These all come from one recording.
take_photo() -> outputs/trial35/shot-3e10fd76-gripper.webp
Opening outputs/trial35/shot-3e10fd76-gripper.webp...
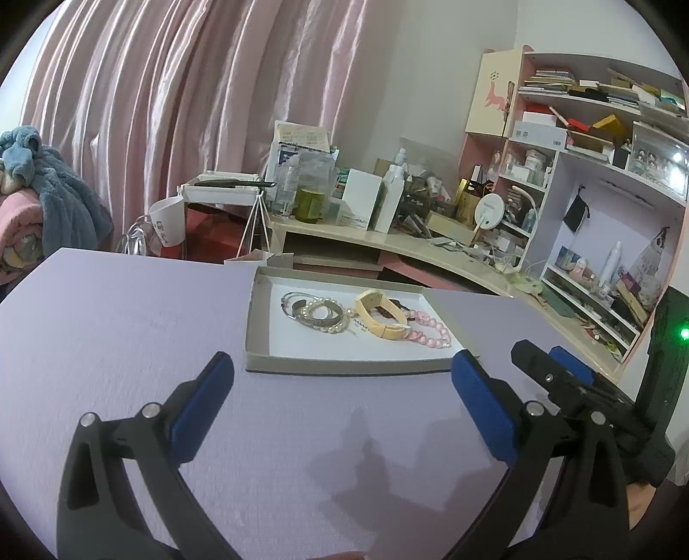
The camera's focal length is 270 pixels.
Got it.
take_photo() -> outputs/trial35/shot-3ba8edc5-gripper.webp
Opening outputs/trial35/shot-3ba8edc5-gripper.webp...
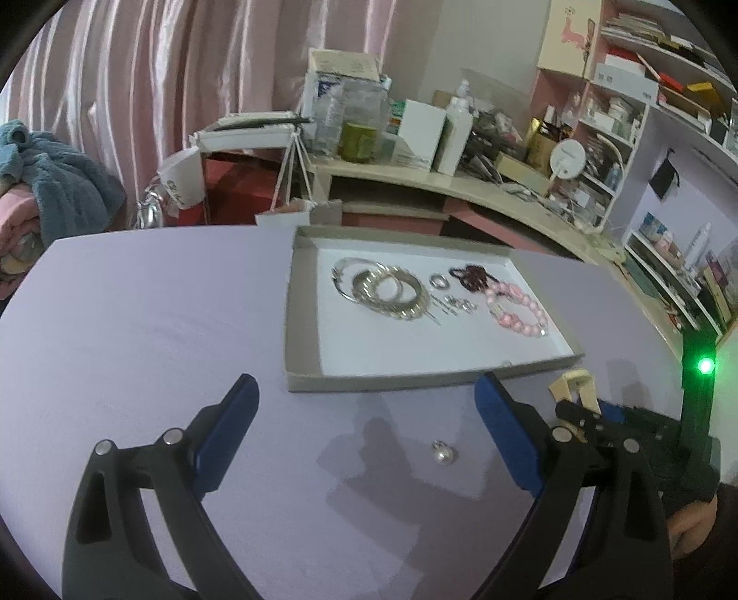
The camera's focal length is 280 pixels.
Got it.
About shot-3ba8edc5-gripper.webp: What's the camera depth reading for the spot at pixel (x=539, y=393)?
0.224 meters
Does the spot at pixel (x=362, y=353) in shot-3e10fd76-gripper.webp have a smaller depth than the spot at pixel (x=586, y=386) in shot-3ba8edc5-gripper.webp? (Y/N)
N
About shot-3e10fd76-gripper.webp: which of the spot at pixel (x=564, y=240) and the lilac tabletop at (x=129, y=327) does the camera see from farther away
the spot at pixel (x=564, y=240)
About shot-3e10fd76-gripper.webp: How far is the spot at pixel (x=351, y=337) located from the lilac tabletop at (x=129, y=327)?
0.284 meters
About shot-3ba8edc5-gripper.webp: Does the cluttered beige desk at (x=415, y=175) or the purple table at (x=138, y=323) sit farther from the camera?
the cluttered beige desk
